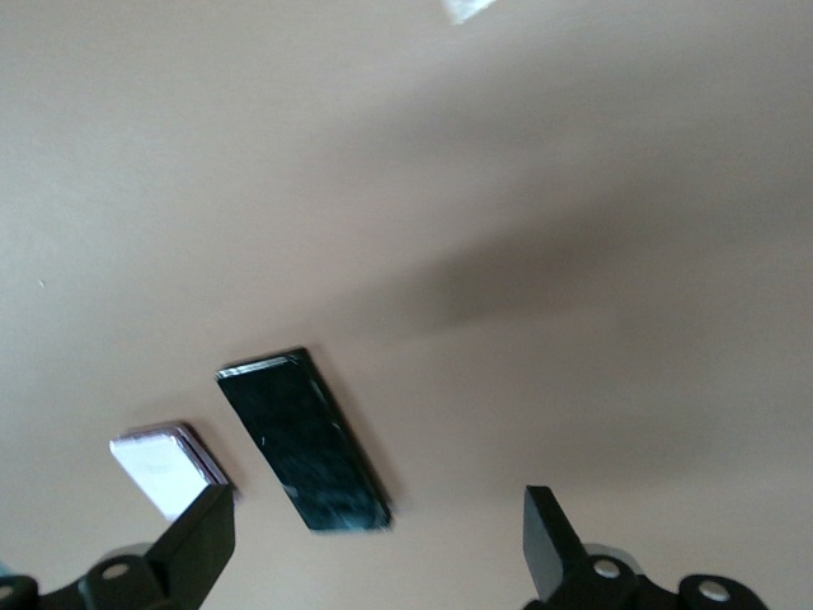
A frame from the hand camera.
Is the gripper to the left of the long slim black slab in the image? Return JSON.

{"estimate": false}

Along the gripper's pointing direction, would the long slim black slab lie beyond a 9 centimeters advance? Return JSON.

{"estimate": true}

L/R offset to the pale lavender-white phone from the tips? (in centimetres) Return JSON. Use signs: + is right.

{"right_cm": -18.0}

